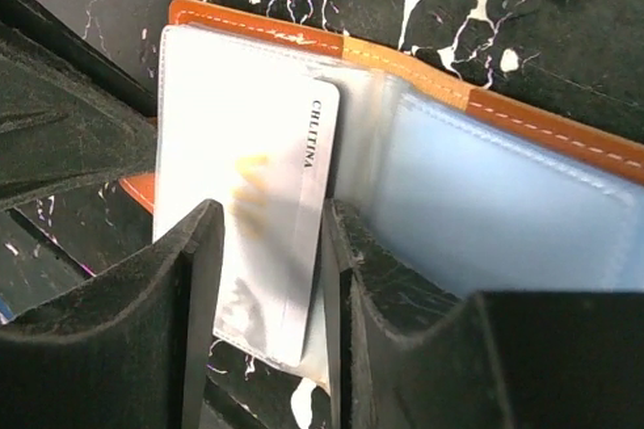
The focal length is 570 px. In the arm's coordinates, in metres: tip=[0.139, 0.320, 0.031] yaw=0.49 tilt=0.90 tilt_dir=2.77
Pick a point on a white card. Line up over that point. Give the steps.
White card: at (245, 118)
Going straight down, the gripper lands at: (279, 207)
Error right in the picture ≈ -0.011 m
Error up in the picture ≈ 0.023 m
Picture right, in the arm's axes = (cos(yaw), sin(yaw)) = (cos(0.49), sin(0.49)) = (0.882, 0.471)
Picture up, in the arm's axes = (-sin(yaw), cos(yaw)) = (-0.471, 0.882)
Move = error right * picture right + error up * picture up = -0.011 * (0.882, 0.471) + 0.023 * (-0.471, 0.882) = (-0.021, 0.015) m
New position = tip + move = (0.139, 0.320) + (-0.021, 0.015) = (0.118, 0.335) m
Distance to move = sqrt((-0.021)^2 + 0.015^2) = 0.026 m
Lined up already (within 0.02 m)? 0.026 >= 0.02, so no
